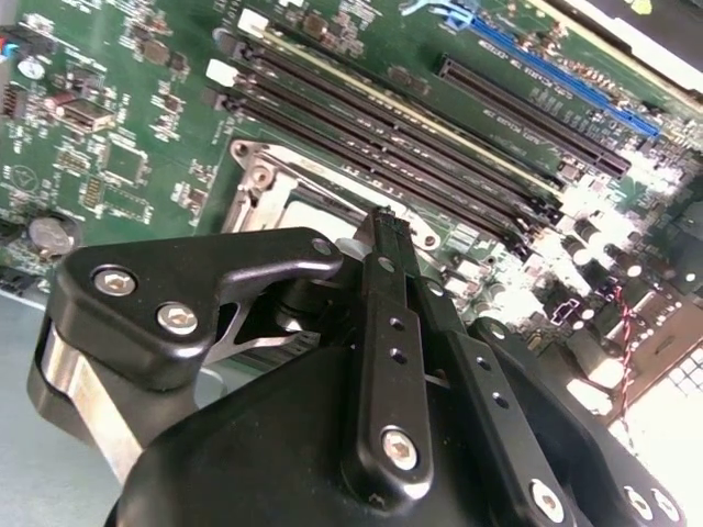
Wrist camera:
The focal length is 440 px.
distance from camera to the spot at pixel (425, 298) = 5 inches
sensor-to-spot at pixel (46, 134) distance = 7 inches
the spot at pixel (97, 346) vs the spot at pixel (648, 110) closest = The spot at pixel (97, 346)
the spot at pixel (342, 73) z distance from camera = 7 inches
